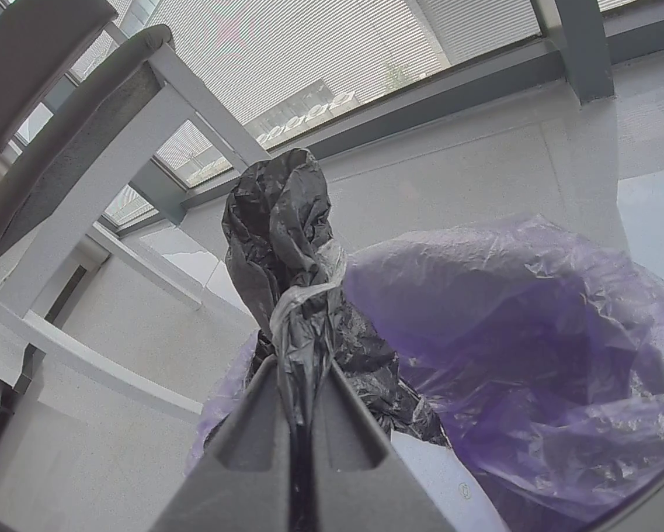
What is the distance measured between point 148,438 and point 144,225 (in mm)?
1500

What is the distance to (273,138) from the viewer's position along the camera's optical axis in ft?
2.814

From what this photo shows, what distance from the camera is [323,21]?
0.507 m

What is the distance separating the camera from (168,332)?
0.762 meters

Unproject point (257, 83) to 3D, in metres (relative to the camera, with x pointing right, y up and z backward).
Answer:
(-0.192, 0.477, -0.688)

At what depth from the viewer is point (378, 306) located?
0.170 meters

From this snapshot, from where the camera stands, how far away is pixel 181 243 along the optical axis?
1099 mm

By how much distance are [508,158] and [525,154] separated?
0.029 meters

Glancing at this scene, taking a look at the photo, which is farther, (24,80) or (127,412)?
(127,412)

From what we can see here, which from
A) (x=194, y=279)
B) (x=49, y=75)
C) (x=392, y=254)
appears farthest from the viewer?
(x=194, y=279)

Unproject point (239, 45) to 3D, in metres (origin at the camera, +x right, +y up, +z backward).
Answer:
(-0.223, 0.536, -0.596)

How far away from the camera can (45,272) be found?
231 millimetres

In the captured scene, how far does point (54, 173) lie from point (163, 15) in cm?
68.5

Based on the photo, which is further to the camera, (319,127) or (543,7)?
(319,127)

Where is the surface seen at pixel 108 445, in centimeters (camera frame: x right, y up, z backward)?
(-54.5, -49.5, -61.9)

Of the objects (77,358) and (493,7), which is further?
(493,7)

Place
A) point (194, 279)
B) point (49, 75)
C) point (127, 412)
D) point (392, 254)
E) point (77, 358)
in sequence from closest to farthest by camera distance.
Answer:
point (392, 254) < point (77, 358) < point (49, 75) < point (127, 412) < point (194, 279)

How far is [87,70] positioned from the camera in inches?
30.25

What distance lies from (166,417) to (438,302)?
65.1 centimetres

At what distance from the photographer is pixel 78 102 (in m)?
0.175

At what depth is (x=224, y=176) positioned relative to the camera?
1.052 metres

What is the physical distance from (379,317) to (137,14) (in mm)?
974

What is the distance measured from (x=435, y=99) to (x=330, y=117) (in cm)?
30.0
